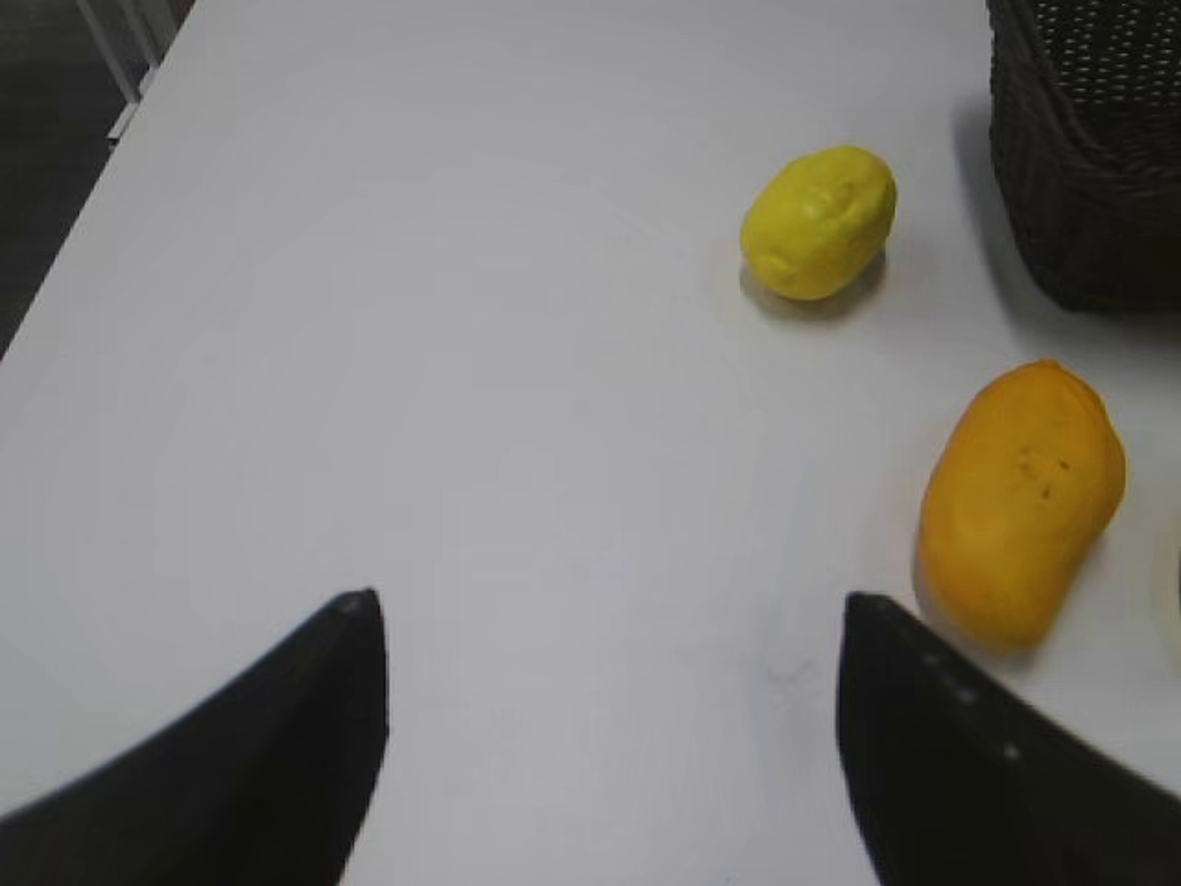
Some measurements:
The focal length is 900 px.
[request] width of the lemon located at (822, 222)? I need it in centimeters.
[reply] About 8.0 cm.
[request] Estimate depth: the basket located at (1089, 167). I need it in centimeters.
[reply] About 36.9 cm.
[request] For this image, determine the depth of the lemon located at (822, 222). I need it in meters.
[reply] About 0.409 m.
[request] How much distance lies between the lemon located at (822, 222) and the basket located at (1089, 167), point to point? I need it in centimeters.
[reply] About 10.6 cm.
